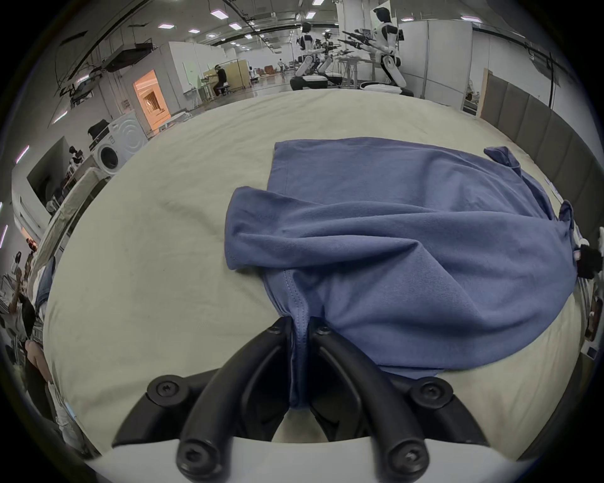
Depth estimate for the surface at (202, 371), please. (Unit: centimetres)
7.9 centimetres.
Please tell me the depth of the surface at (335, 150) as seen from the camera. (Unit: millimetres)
177 millimetres.
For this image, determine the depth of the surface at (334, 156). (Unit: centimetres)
17.2 centimetres.
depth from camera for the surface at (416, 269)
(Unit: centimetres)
9.2 centimetres.
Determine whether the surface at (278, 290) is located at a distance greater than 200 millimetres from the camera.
No.
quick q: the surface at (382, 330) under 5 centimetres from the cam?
No.
